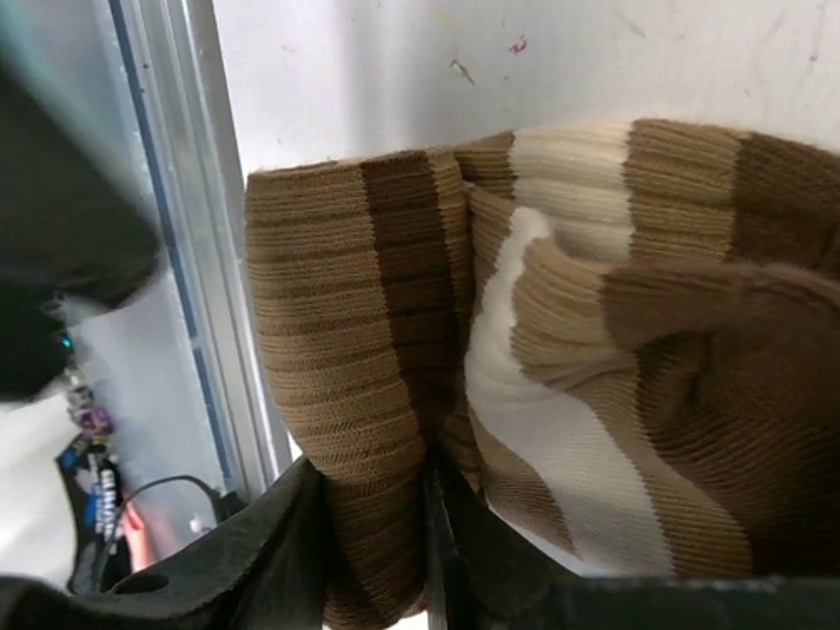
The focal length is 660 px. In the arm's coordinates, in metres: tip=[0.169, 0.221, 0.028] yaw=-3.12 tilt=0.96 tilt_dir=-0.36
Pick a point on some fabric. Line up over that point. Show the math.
Fabric: at (682, 303)
Spot straight below the gripper: (452, 425)
Gap right in the image ≈ 0.061 m
Gap up in the image ≈ 0.063 m
Image right, in the arm's axes = (cos(yaw), sin(yaw)) = (cos(-3.12), sin(-3.12)) = (-1.000, -0.022)
Image up, in the arm's axes = (-sin(yaw), cos(yaw)) = (0.022, -1.000)
Move = gap right × image right + gap up × image up = 0.061 × (-1.000, -0.022) + 0.063 × (0.022, -1.000) = (-0.060, -0.064) m
Goal = tip + move = (0.169, 0.221) + (-0.060, -0.064) = (0.109, 0.157) m
Distance to move = √((-0.060)² + (-0.064)²) = 0.088 m
Already lined up (within 0.02 m)? 0.088 ≥ 0.02, so no
